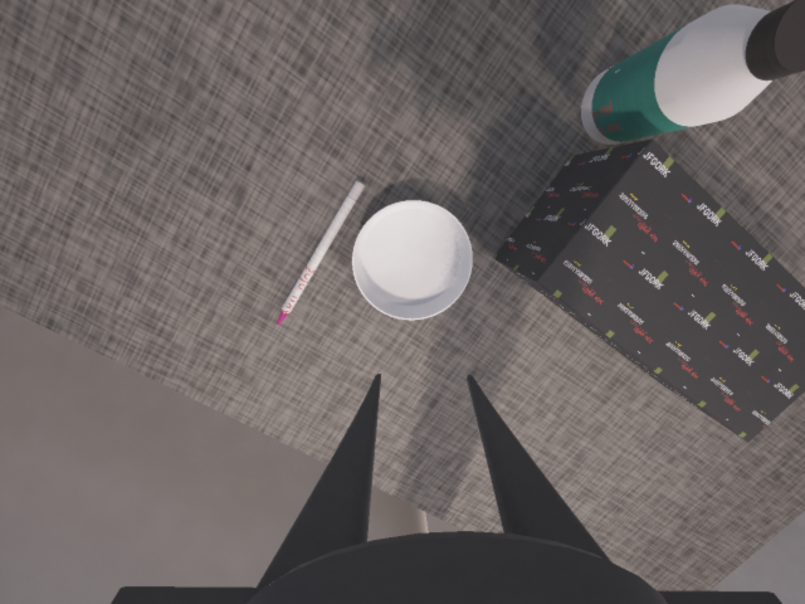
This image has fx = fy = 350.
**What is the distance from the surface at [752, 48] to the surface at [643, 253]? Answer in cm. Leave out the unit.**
11

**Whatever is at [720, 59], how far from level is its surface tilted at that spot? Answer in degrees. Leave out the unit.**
60

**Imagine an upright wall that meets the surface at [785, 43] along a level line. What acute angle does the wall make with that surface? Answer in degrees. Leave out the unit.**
90

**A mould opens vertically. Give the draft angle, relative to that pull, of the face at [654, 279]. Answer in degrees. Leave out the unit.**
90

